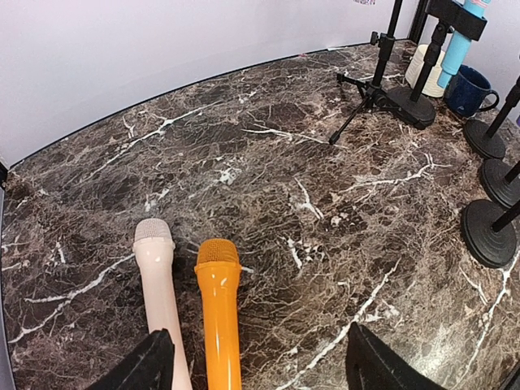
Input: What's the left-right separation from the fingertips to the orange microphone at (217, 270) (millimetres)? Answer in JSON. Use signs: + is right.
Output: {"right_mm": -39}
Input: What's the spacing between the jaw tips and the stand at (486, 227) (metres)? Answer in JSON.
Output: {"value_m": 0.405}
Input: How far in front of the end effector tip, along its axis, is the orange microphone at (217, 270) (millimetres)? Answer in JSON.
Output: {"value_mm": 151}
